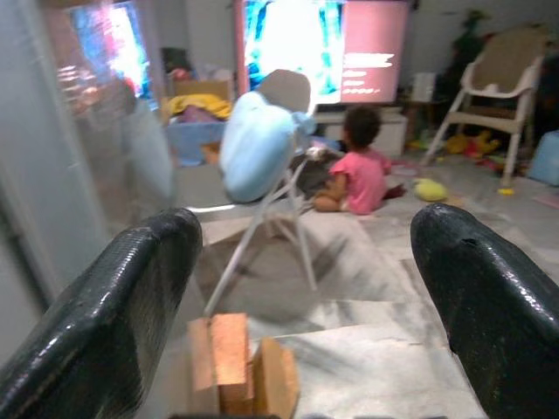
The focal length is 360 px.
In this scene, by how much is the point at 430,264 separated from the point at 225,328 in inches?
34.37

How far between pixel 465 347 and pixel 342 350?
1.075 meters

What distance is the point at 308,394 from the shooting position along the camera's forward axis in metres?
0.938

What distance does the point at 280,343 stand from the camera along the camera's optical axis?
108.3 cm

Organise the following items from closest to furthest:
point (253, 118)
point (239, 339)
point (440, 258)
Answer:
point (440, 258) → point (239, 339) → point (253, 118)

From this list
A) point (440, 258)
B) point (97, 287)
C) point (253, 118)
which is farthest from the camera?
point (253, 118)

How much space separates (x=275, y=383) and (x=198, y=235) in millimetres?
913

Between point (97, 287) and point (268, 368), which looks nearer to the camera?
point (97, 287)

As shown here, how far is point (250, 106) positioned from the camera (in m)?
1.134

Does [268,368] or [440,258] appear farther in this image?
[268,368]

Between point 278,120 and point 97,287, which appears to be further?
point 278,120

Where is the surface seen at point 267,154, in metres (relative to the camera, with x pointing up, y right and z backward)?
(0.145, -0.037, -0.952)

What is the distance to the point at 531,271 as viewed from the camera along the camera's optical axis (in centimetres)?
6.7

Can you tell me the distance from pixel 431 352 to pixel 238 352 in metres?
0.603

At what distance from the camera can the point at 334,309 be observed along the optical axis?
121.4 centimetres

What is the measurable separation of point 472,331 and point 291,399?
948mm

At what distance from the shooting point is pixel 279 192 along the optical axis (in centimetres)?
103.1

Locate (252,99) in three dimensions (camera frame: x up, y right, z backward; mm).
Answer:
(356, -93, -1158)

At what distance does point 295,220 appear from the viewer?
111.7 cm

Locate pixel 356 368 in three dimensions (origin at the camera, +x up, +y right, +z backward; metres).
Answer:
(-0.456, 0.215, -1.007)

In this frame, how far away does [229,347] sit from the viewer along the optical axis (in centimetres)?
84.5

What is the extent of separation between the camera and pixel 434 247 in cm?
8.4

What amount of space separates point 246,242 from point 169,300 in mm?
984
